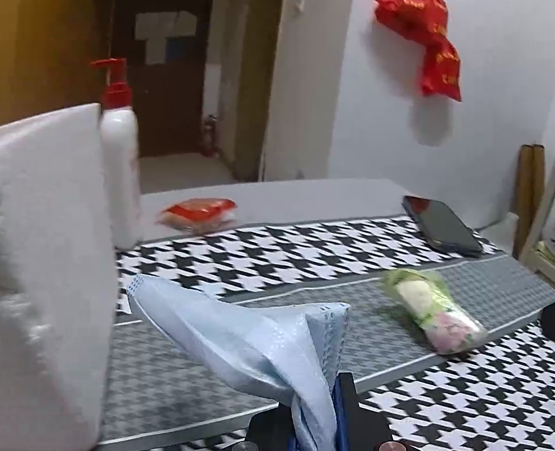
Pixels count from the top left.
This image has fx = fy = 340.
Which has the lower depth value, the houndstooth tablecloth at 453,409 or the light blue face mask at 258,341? the light blue face mask
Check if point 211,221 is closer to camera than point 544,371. no
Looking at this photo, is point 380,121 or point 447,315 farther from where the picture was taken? point 380,121
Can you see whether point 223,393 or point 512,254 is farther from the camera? point 512,254
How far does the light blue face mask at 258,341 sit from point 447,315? around 194 mm
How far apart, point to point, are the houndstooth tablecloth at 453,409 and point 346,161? around 1334 mm
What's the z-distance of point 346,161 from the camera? around 1441 mm
